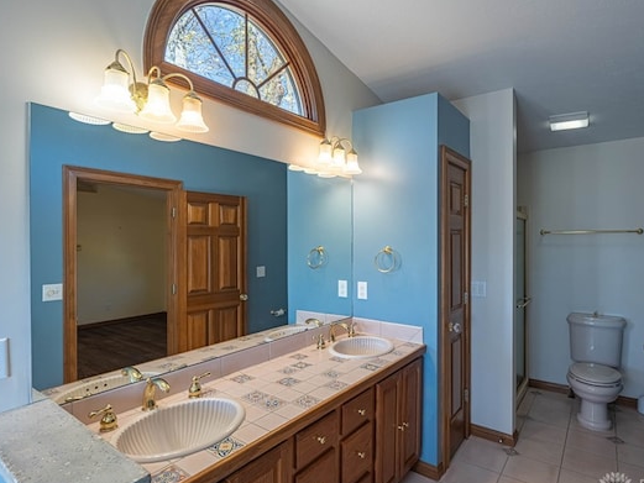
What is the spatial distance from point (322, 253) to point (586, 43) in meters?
1.99

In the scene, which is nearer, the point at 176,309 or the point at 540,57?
the point at 176,309

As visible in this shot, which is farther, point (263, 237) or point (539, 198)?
point (539, 198)

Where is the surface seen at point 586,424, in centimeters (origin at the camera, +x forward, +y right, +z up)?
(289, 215, -149)

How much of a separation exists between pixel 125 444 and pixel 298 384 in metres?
0.71

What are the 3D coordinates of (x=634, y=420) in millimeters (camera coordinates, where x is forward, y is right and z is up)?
(2992, 2651, -1516)

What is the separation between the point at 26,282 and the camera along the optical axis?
50.2 inches

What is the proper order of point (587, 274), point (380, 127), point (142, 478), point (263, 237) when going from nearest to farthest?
point (142, 478) < point (263, 237) < point (380, 127) < point (587, 274)

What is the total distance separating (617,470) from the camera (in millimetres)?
2344

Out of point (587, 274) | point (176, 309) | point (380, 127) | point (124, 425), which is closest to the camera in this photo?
point (124, 425)

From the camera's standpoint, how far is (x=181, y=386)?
5.26 feet

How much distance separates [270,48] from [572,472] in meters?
3.28

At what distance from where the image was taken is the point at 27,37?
49.1 inches

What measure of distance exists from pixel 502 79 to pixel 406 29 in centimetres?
84

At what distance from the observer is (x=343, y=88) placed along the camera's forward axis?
261 centimetres

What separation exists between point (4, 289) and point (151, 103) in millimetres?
804

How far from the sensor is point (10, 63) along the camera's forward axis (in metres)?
1.22

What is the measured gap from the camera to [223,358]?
1782mm

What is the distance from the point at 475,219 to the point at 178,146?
2.15 m

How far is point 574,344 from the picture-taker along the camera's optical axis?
10.9ft

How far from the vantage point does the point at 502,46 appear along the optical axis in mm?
2146

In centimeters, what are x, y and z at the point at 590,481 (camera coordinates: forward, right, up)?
(223, 169, -150)

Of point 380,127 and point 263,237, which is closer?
point 263,237
